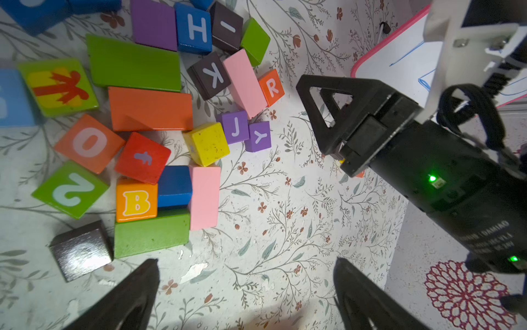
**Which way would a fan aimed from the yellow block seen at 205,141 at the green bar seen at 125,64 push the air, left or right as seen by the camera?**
left

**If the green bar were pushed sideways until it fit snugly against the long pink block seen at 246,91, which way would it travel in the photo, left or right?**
right

